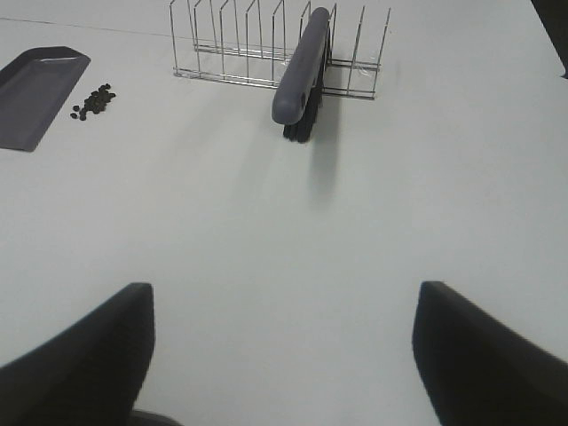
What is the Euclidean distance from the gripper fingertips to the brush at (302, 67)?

The brush at (302, 67) is located 0.379m from the end effector's fingertips.

